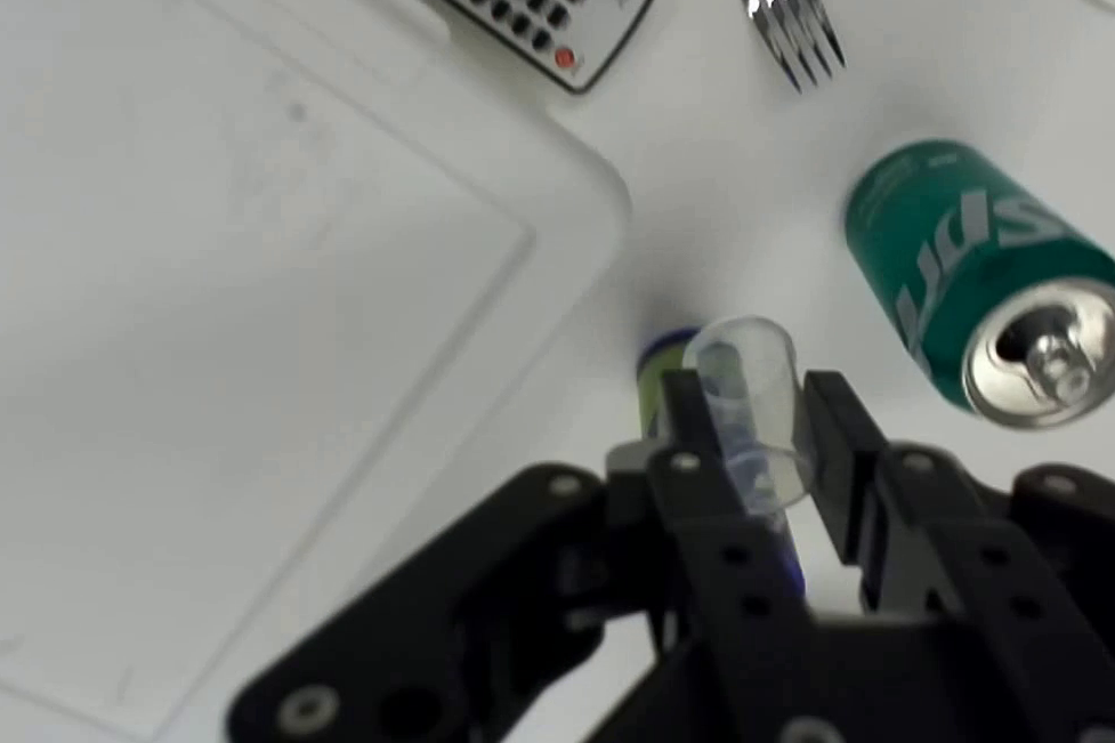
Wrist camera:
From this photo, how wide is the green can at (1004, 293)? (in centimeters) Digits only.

6.3

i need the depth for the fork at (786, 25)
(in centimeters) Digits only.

31.2

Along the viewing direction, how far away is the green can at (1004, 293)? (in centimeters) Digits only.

24.5

